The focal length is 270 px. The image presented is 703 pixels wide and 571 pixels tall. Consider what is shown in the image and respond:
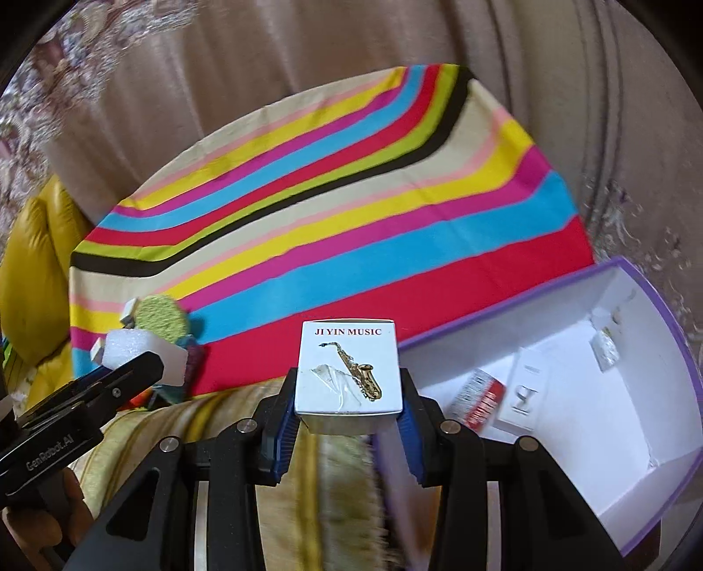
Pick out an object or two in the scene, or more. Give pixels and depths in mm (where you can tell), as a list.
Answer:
- open purple-edged white box (650, 475)
- red-labelled packet (479, 398): 229 mm
- white card (525, 395): 208 mm
- yellow armchair (31, 272)
- small white box (349, 369): 100 mm

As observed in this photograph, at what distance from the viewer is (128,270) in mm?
434

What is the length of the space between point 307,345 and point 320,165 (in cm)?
47.6

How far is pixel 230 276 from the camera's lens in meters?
0.34

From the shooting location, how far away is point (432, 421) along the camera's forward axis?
7.9cm

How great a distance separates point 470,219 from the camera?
10.81 inches

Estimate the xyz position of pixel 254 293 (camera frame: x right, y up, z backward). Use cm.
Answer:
(-10.9, 1.3, -30.5)

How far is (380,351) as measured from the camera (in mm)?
105

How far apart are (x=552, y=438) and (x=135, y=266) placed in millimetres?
744

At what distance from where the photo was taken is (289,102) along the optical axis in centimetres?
50.0

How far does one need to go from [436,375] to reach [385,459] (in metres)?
0.12

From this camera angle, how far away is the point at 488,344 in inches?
9.09

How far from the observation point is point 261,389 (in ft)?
0.64

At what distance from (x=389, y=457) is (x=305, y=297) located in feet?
0.57

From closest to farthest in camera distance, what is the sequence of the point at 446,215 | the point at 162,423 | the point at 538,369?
the point at 162,423 → the point at 538,369 → the point at 446,215

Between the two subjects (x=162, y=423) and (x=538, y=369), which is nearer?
(x=162, y=423)

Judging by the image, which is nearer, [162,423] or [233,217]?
[162,423]

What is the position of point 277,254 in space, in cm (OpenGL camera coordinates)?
(-9.0, 6.3, -33.7)
